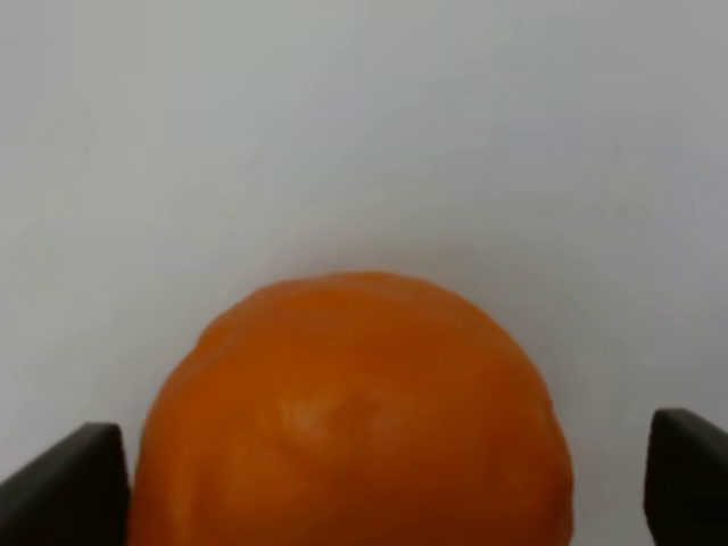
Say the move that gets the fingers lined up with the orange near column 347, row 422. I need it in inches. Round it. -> 0 left, 1 up
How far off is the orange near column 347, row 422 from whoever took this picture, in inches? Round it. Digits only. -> 3
